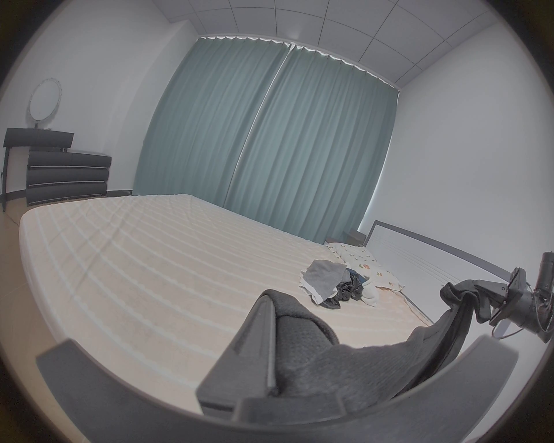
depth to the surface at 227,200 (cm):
179.4
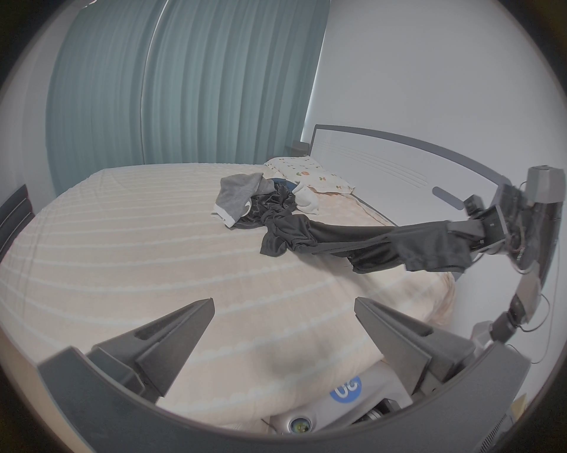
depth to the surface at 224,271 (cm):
33.4
